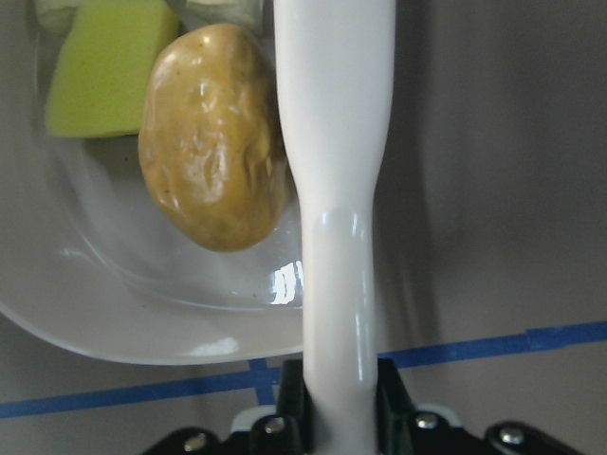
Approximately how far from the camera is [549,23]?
0.620 feet

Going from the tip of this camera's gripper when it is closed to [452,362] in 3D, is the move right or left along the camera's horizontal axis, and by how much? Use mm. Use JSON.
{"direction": "right", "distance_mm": 62}

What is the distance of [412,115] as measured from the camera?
203mm

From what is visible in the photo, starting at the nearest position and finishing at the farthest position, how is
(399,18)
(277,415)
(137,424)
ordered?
(277,415), (399,18), (137,424)

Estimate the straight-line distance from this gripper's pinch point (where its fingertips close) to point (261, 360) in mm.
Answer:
81

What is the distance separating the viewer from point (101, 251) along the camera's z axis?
0.237m

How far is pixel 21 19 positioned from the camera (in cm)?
22.5

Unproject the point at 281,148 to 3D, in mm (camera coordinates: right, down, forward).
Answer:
(-10, -33, 178)

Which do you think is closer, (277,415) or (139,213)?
(277,415)

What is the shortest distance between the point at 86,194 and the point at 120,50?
77 mm

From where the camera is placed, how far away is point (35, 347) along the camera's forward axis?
0.839 ft

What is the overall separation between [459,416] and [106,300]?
0.191m

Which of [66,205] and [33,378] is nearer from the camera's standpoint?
[66,205]

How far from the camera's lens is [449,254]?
0.211 meters

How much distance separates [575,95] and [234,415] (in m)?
0.231

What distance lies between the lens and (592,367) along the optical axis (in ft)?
0.687

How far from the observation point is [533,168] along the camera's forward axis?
7.85 inches

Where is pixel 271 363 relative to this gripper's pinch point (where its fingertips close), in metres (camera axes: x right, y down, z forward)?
(-0.030, 0.014, 0.073)

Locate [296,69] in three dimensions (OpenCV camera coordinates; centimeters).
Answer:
(-0.3, -5.3, 14.6)

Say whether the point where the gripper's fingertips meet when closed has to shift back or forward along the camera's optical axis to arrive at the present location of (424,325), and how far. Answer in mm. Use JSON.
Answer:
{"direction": "forward", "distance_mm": 58}

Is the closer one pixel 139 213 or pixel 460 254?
pixel 460 254

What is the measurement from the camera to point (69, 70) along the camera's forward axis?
21.3 centimetres

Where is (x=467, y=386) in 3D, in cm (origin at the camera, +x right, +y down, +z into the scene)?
(8.1, 7.9, 22.0)

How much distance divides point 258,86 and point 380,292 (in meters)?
0.114

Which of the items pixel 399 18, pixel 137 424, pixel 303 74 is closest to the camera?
pixel 303 74

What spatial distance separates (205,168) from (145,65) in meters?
0.075

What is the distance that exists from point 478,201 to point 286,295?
10.2 centimetres
